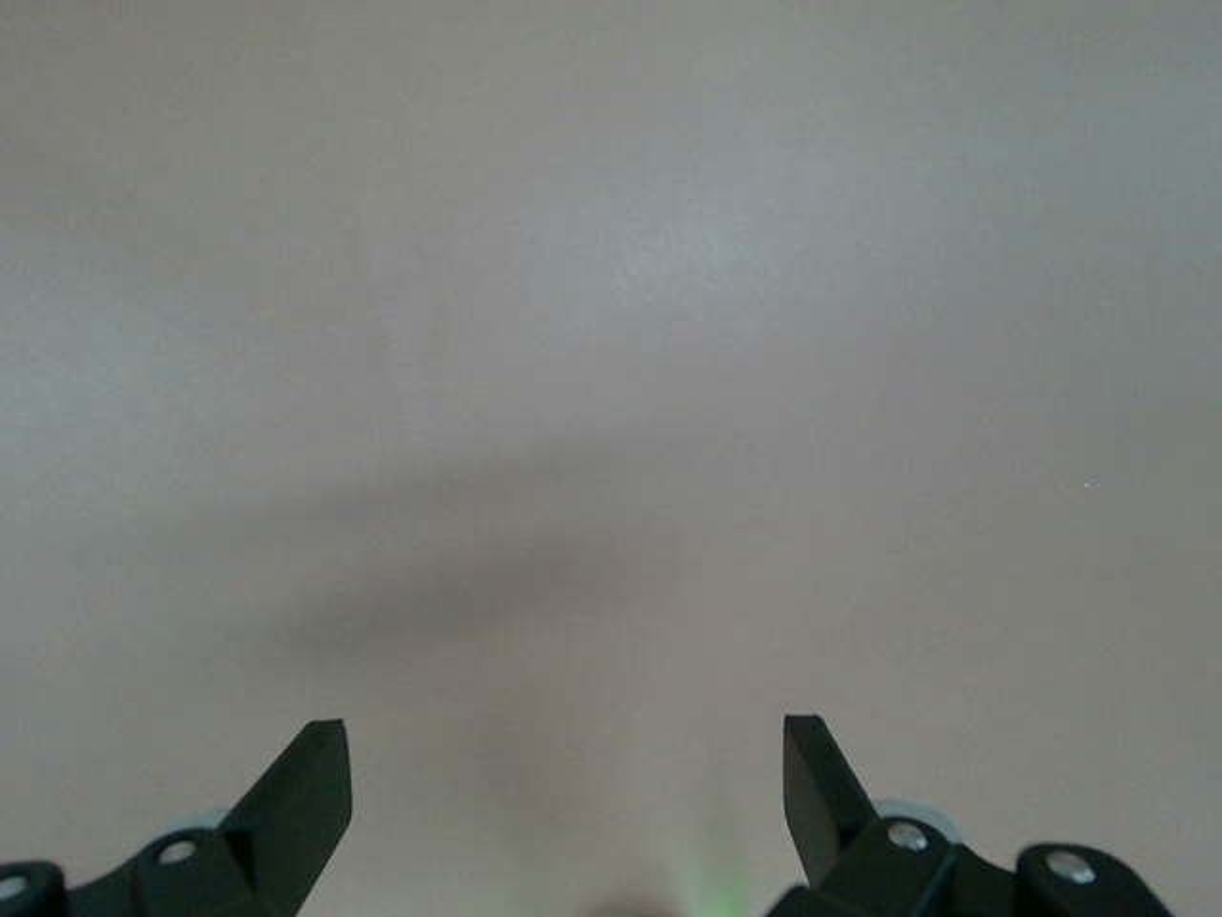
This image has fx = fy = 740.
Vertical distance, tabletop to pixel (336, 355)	0 mm
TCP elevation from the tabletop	466 mm
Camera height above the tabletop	617 mm
